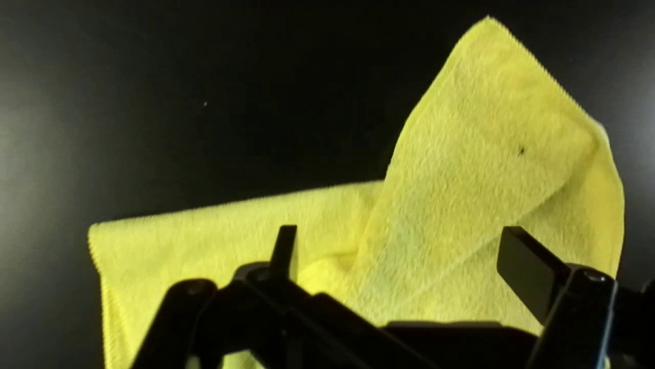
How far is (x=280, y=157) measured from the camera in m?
0.243

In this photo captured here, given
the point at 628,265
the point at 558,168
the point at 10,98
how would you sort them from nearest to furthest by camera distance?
the point at 10,98 → the point at 558,168 → the point at 628,265

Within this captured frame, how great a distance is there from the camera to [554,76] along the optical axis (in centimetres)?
27.2

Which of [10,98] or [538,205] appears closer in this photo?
[10,98]

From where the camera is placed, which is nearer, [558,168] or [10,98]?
[10,98]

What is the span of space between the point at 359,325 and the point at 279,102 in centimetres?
18.0

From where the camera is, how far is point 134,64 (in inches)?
8.71

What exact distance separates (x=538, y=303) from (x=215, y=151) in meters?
0.188

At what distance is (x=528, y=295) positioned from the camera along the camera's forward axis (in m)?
0.138

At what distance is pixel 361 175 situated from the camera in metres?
0.255

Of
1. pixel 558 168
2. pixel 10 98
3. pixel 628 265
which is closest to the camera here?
pixel 10 98

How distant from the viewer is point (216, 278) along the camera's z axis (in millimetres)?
238

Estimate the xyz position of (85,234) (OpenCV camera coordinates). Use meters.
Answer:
(-0.146, 0.029, 0.225)

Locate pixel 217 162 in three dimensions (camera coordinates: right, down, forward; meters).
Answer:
(-0.070, -0.015, 0.236)

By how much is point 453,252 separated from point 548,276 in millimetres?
126

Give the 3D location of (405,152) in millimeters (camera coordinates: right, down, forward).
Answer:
(51, -22, 253)

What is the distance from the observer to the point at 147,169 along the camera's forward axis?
0.750 ft

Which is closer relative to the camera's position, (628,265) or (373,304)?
(373,304)

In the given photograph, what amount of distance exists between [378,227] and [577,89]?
0.600 ft

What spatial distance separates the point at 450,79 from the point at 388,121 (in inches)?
2.04

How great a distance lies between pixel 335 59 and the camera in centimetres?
24.3

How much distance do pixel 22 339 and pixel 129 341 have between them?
2.44 inches

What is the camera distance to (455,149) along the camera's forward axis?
0.254 metres
